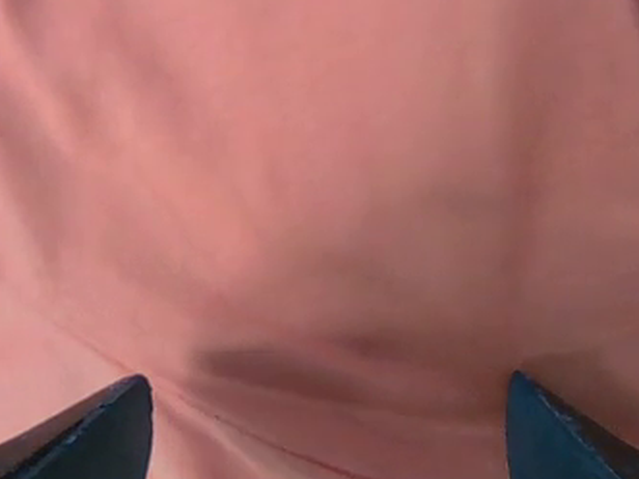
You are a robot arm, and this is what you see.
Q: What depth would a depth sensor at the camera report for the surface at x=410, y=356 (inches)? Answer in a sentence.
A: The range from the camera to the surface at x=410, y=356 is 5.9in.
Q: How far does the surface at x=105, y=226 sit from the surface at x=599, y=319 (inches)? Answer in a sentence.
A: A straight line from the surface at x=599, y=319 to the surface at x=105, y=226 would be 4.1in long.
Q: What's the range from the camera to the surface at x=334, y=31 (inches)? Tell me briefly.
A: The surface at x=334, y=31 lies at roughly 5.4in from the camera.
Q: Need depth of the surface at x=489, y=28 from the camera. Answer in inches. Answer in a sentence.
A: The range from the camera to the surface at x=489, y=28 is 5.0in.
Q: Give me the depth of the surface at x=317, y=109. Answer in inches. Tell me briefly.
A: The surface at x=317, y=109 sits 5.6in from the camera.
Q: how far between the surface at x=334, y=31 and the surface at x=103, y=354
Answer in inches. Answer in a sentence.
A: As the crow flies, the surface at x=334, y=31 to the surface at x=103, y=354 is 3.7in.
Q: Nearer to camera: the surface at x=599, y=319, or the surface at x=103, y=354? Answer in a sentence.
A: Weighing the surface at x=599, y=319 against the surface at x=103, y=354 for camera distance, the nearer is the surface at x=599, y=319.
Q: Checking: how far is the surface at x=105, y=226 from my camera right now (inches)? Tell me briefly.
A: Measured from the camera, the surface at x=105, y=226 is 6.6in away.
